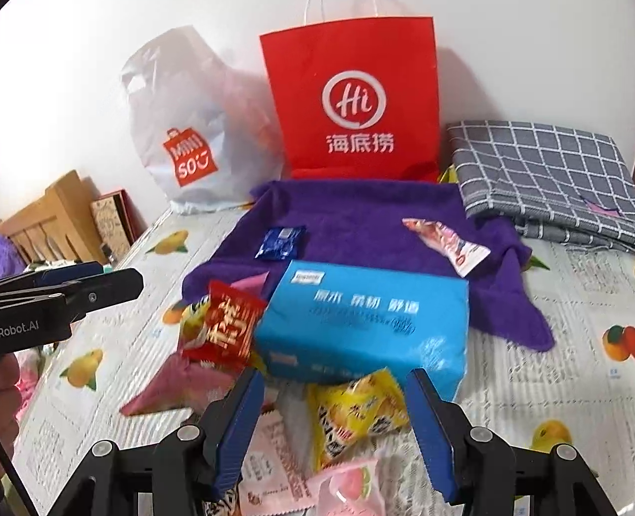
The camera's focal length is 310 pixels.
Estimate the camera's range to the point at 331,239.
approximately 38.6 cm
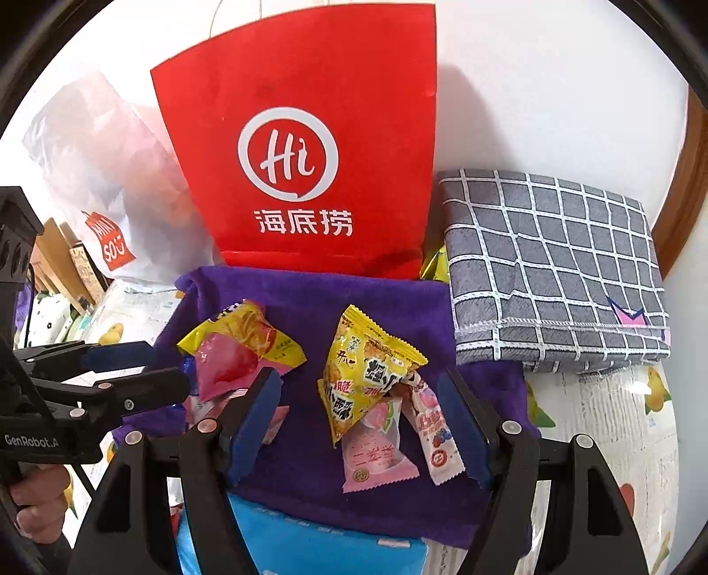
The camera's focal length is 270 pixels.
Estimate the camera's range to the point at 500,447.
approximately 6.5 cm
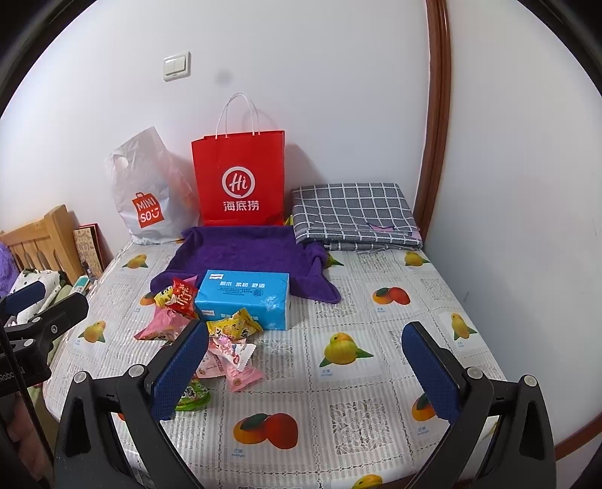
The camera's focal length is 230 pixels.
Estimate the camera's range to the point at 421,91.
approximately 53.3 cm
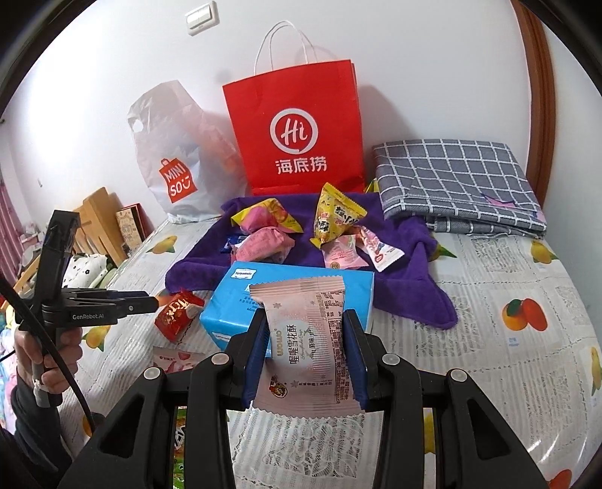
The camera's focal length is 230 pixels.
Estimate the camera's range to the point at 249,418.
approximately 16.9 cm
